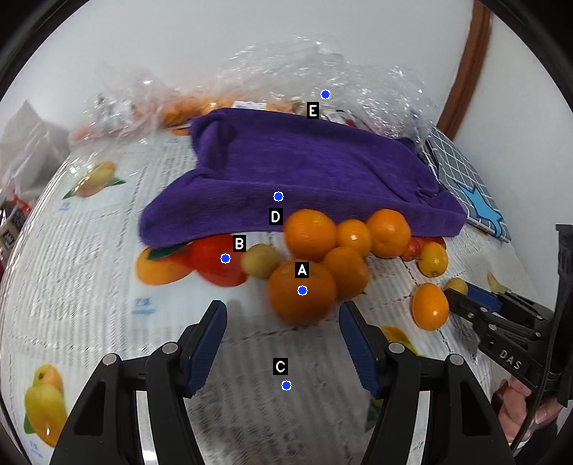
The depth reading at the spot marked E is 349mm.
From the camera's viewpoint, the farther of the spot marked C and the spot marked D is the spot marked D.
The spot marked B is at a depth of 155mm.
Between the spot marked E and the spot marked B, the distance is 384mm.
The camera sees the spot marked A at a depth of 119mm.
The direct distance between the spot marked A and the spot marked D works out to 77mm.
